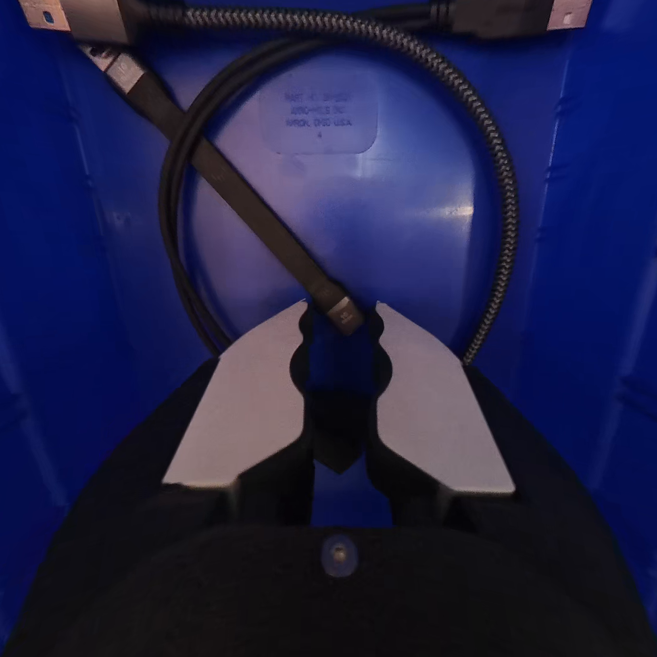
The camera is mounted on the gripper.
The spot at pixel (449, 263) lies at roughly 14.0 cm from the camera.
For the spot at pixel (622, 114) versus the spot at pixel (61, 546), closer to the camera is the spot at pixel (61, 546).
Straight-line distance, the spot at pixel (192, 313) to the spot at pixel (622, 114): 16.6 cm.
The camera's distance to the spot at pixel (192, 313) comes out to 14.2 cm.
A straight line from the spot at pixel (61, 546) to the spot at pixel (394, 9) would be 16.5 cm long.
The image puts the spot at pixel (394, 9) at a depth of 10.8 cm.
